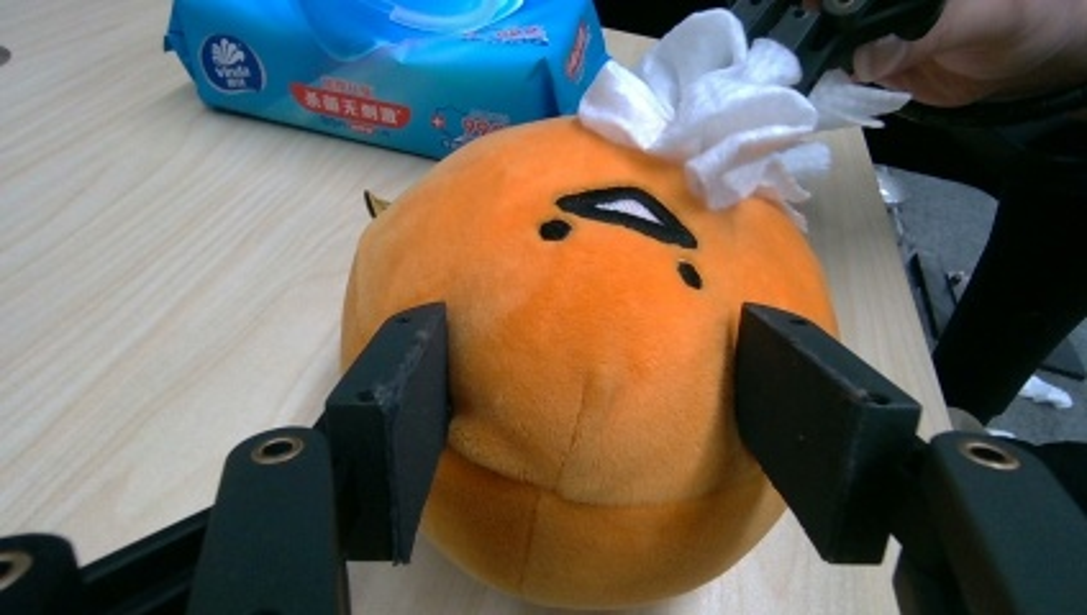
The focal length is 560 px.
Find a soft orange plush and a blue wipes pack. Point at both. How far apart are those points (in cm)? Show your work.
Soft orange plush: at (601, 503), depth ≈ 8.8 cm
Blue wipes pack: at (406, 75), depth ≈ 25.1 cm
Offset in the image plane ≈ 15.4 cm
Depth offset = 25.1 − 8.8 = 16.3 cm
Distance = √(offset in the image plane² + depth offset²) = √(15.4² + 16.3²) = 22.4 cm
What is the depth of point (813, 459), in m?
0.076
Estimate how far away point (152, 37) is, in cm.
35.0
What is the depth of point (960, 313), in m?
0.417
